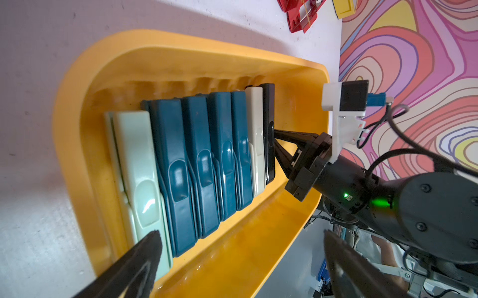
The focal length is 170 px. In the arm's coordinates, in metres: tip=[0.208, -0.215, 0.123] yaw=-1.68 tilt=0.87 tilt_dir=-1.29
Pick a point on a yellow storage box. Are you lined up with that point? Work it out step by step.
Yellow storage box: at (226, 259)
Where the gripper would land if lowered straight down: (175, 197)
Gap right in the image ≈ 0.069 m
Gap up in the image ≈ -0.110 m
Image right, in the arm's axes = (cos(yaw), sin(yaw)) = (cos(-1.68), sin(-1.68)) = (-0.109, -0.994)
Image up, in the arm's axes = (-sin(yaw), cos(yaw)) = (0.994, -0.109)
Move = gap right × image right + gap up × image up = 0.069 × (-0.109, -0.994) + (-0.110) × (0.994, -0.109) = (-0.117, -0.057) m
Target = tip + move = (0.208, -0.215) + (-0.117, -0.057) = (0.091, -0.272) m
Distance to move = √((-0.117)² + (-0.057)²) = 0.130 m
Lined up (within 0.02 m)? 0.130 ≥ 0.02, so no
